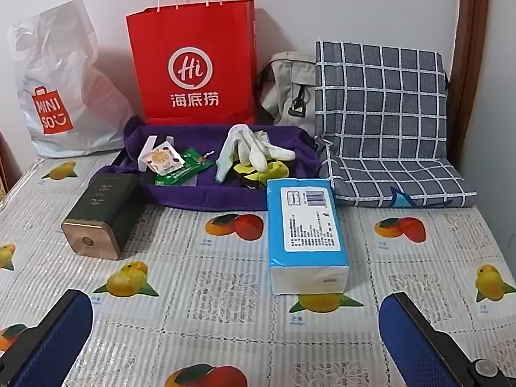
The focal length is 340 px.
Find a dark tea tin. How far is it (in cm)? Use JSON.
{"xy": [102, 216], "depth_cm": 42.2}
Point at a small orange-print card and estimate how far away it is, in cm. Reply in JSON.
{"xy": [160, 160], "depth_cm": 57.3}
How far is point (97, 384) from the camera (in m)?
0.300
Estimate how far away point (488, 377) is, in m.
0.058
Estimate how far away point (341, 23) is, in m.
0.629
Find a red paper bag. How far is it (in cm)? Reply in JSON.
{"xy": [194, 61], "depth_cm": 59.1}
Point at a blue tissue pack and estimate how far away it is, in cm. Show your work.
Pixel: (307, 243)
Opposite edges: (268, 237), (343, 236)
Span in the image = sqrt((343 - 268)^2 + (237 - 236)^2) = 75 px
Real span: about 8.9 cm
Distance = focal length * real span / span in the image = 340 * 8.9 / 75 = 40.3 cm
